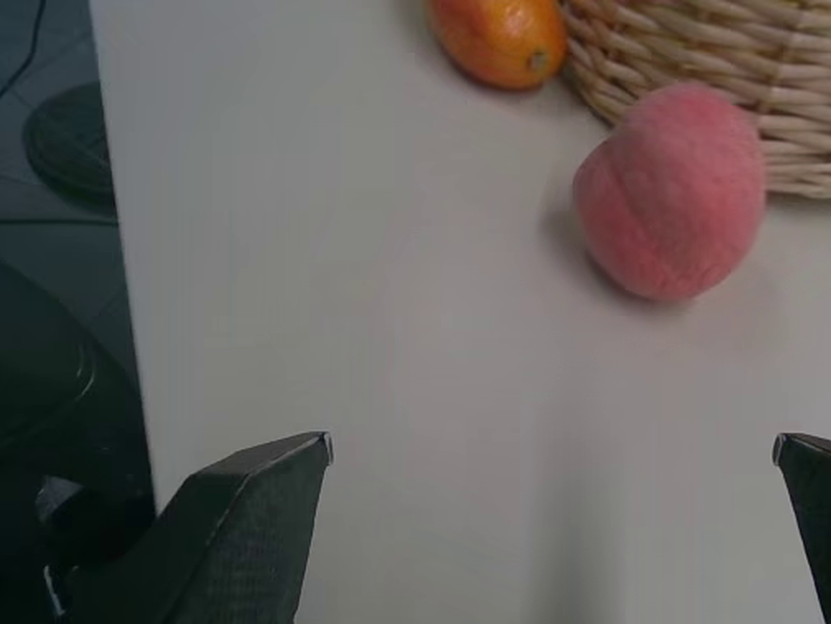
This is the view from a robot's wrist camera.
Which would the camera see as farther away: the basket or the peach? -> The basket
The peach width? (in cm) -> 6.2 cm
